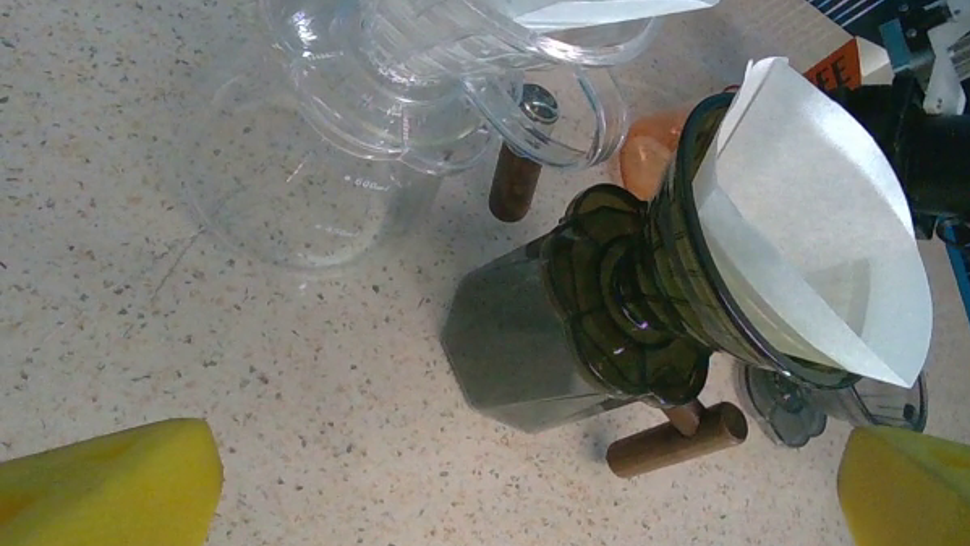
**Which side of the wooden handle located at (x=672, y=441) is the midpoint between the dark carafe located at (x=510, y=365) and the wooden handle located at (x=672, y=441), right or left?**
left

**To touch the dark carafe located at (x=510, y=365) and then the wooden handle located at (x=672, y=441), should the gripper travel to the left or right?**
right

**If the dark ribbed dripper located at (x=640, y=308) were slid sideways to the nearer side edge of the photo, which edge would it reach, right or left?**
right

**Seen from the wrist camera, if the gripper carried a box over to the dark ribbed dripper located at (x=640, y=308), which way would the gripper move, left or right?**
right

